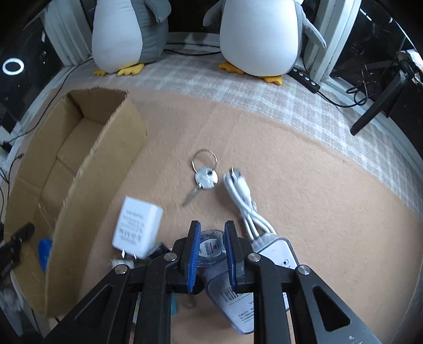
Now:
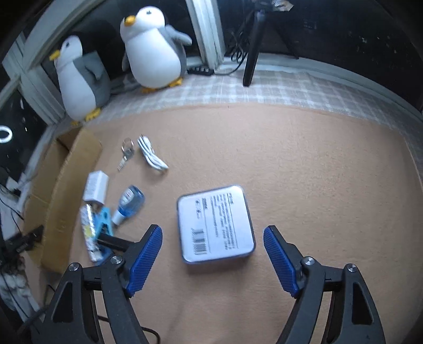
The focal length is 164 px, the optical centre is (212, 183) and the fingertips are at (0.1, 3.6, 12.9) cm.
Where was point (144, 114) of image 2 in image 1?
[228, 108]
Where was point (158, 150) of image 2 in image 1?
[261, 196]
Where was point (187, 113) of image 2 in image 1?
[298, 144]
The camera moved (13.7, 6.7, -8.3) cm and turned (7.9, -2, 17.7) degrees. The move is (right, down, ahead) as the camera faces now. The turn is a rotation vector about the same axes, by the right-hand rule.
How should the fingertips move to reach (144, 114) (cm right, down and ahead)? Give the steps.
Match in image 1: (228, 108)
Lens distortion: too large to triangulate
Depth ≈ 28.2 cm
Right of the camera ≈ -13.4 cm
Down from the camera ≈ -13.6 cm
From the fingertips = (right, down, depth) - fingertips = (-13.4, -13.6, 28.2) - (0.1, 3.6, 12.9) = (-13.5, -17.2, 15.3) cm
Between the fingers? no
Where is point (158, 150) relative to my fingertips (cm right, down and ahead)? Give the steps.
Match in image 1: (261, 196)
Lens distortion: small
Corrected for the turn = (261, 196) rotated by (-7.9, 2, -17.7) degrees = (273, 202)
Disparity in x = 273 - 158 = 115 px
Pixels from centre = 273 - 212 = 61 px
Depth = (focal length · move right - pixels from centre · move ahead) / disparity = (164 · 13.7 - 61 · (-8.3)) / 115 = (2246.8 - (-506.3)) / 115 = 2753.1 / 115 = 23.9 cm
Right of the camera ≈ -8.3 cm
Down from the camera ≈ -5.1 cm
From the fingertips = (right, down, depth) - fingertips = (-8.3, -5.1, 23.9) - (0.1, 3.6, 12.9) = (-8.4, -8.7, 11.0) cm
Between the fingers? no
